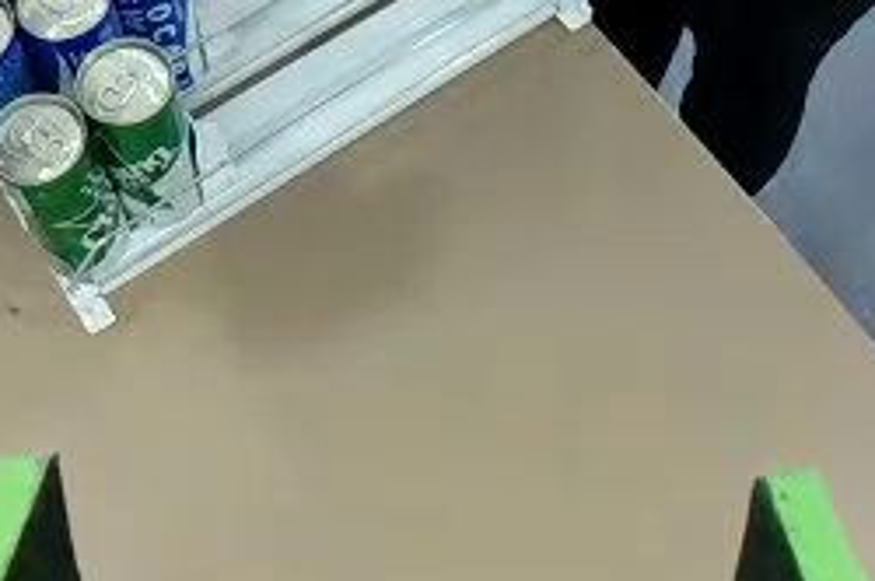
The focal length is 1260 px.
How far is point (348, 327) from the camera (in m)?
0.73
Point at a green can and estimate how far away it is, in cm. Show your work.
Pixel: (40, 138)
Edges: (22, 201), (100, 162)
Span in pixels = sqrt((100 - 22)**2 + (201 - 162)**2) = 87 px
True span ~ 4.6 cm
Distance = focal length * true span / span in pixels = 1260 * 4.6 / 87 = 66.6 cm
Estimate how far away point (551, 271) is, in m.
0.74
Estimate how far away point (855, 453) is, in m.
0.69
